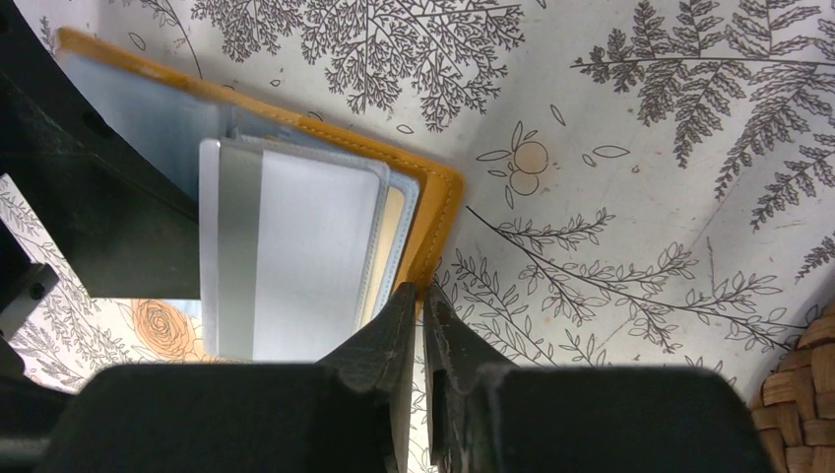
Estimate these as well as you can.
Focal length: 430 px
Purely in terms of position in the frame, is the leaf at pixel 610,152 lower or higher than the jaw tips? higher
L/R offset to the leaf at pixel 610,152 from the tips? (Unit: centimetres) 5.4 right
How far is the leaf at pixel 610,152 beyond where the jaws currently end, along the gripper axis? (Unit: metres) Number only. 0.014
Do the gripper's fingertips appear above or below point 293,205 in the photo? below
